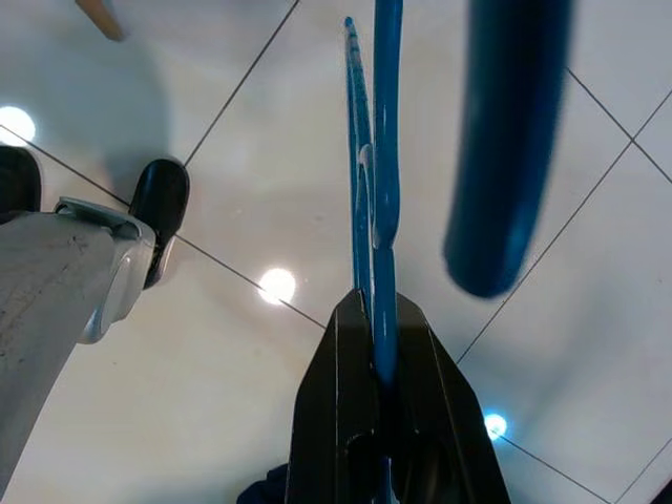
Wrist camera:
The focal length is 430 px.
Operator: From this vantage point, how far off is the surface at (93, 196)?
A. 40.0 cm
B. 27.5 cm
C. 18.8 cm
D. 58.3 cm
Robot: D
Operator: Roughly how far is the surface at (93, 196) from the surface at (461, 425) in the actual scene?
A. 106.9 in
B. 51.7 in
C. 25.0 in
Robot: C
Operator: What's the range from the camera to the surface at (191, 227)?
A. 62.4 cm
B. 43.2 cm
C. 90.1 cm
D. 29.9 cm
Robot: A
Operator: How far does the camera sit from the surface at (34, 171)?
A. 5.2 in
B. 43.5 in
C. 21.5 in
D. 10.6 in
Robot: C
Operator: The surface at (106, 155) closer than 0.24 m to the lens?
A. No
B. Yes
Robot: A
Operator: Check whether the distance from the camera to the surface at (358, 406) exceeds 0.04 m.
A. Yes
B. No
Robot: A
